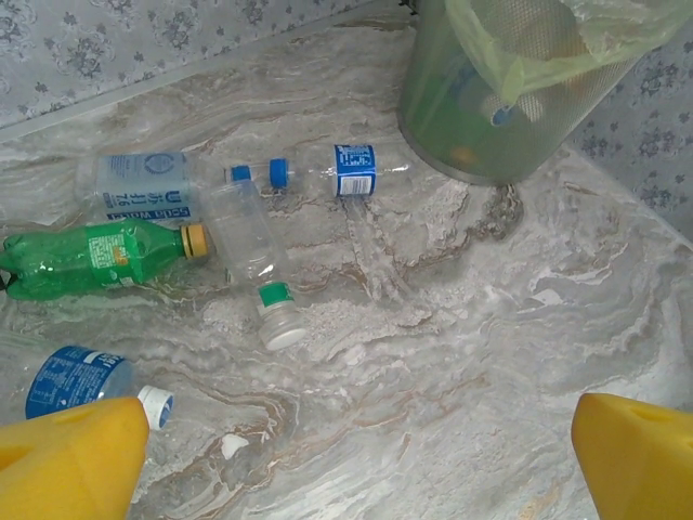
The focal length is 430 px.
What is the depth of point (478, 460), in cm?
38.2
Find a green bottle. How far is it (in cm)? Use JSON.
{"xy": [85, 259], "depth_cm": 35.3}
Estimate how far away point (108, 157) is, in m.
0.404
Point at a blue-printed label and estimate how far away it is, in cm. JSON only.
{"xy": [70, 378], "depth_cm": 30.1}
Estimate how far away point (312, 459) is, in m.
0.360
